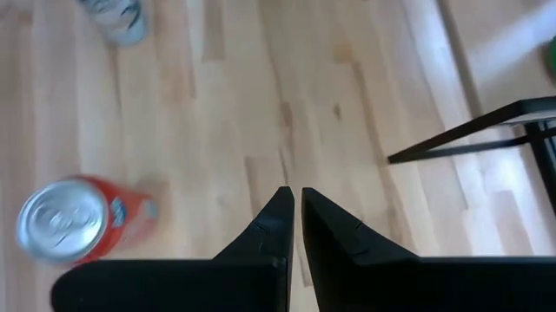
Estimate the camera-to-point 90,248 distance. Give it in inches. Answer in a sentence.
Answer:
The camera sees point 90,248 at a depth of 7.2 in.
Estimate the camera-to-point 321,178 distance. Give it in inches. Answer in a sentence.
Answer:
The camera sees point 321,178 at a depth of 13.4 in.
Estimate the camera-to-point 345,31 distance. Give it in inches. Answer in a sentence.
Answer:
The camera sees point 345,31 at a depth of 15.4 in.
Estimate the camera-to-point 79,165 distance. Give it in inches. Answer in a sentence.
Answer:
The camera sees point 79,165 at a depth of 12.0 in.
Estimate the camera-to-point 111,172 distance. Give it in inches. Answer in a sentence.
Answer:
The camera sees point 111,172 at a depth of 12.1 in.
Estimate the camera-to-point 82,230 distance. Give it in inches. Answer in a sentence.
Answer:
The camera sees point 82,230 at a depth of 7.3 in.
